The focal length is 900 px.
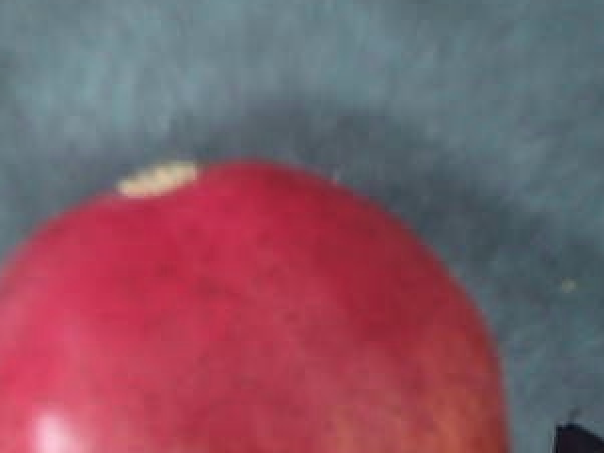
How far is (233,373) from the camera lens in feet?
0.309

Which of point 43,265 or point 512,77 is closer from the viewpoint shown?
point 43,265

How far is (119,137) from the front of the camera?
16.3cm

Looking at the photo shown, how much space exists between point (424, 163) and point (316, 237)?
2.33 inches

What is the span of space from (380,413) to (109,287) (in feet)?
0.108

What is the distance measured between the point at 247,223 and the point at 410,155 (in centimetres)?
6.1

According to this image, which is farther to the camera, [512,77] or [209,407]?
[512,77]

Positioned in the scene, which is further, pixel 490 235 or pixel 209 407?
pixel 490 235

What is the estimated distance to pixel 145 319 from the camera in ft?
0.319

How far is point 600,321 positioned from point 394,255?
0.216 ft

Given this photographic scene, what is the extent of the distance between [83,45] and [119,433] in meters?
0.092

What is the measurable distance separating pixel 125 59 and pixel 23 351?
0.077 meters

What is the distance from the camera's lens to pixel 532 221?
0.163 meters

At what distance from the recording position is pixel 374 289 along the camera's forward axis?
10.6 centimetres

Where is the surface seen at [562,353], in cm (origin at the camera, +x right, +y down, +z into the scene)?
(4.6, 2.2, 16.4)

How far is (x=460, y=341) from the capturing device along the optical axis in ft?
0.362

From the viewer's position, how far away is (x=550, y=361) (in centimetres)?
16.4

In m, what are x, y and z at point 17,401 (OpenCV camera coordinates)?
(-0.031, 0.019, 0.097)

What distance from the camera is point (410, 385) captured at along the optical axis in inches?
3.95

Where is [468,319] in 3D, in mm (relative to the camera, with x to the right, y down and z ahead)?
(21, 12, 117)

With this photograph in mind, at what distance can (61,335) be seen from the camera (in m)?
0.098
